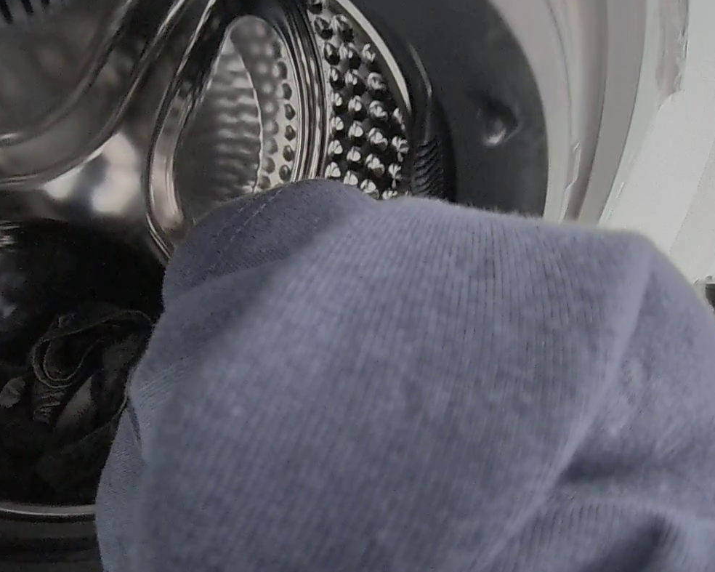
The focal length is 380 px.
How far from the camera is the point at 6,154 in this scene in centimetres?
19.0

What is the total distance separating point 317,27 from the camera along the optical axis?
319 mm

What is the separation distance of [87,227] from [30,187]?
0.061 meters

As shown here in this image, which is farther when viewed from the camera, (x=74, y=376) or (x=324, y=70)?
(x=324, y=70)

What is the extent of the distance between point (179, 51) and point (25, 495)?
362 millimetres

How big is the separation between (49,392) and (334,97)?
389mm

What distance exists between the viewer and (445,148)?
16.6 centimetres

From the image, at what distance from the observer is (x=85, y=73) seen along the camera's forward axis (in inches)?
8.02

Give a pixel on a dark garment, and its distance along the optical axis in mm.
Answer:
(73,392), 212 mm

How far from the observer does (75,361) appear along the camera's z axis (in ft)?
0.726

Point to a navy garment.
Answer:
[431, 445]

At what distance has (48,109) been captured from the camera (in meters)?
0.197

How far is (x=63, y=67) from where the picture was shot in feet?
0.628

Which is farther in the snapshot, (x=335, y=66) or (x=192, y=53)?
(x=335, y=66)

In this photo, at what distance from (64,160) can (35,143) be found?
0.026m

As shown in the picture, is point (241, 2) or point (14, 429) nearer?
point (14, 429)

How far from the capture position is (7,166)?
0.638 feet

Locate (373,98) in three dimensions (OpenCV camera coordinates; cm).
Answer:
(2.3, -18.5, 35.7)

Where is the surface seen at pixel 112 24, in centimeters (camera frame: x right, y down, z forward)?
(-17.1, -20.0, 20.2)
